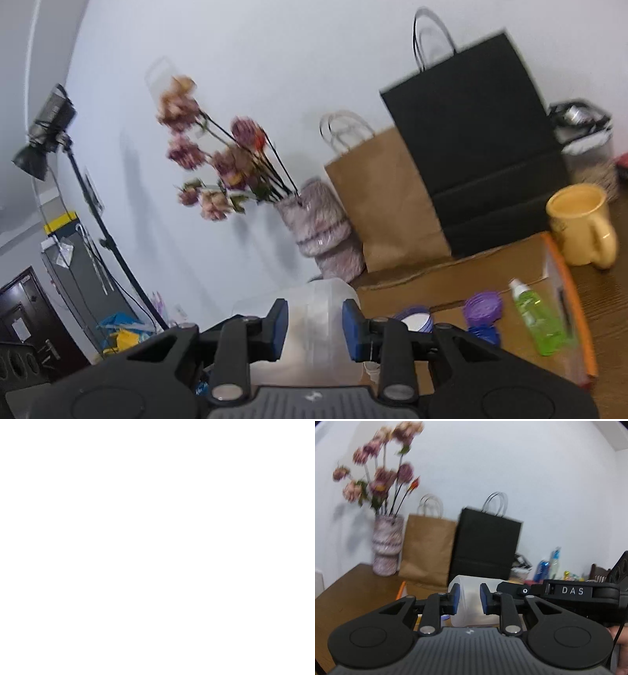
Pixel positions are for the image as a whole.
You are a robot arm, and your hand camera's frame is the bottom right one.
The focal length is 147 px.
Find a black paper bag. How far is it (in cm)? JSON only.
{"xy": [487, 544], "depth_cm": 56.7}
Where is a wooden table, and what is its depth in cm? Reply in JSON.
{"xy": [354, 587], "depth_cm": 35.7}
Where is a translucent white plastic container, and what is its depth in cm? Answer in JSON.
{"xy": [471, 596], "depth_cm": 14.3}
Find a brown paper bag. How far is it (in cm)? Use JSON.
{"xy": [428, 548], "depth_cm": 56.3}
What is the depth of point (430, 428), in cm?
49.1
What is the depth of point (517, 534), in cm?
58.3
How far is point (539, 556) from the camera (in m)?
0.769
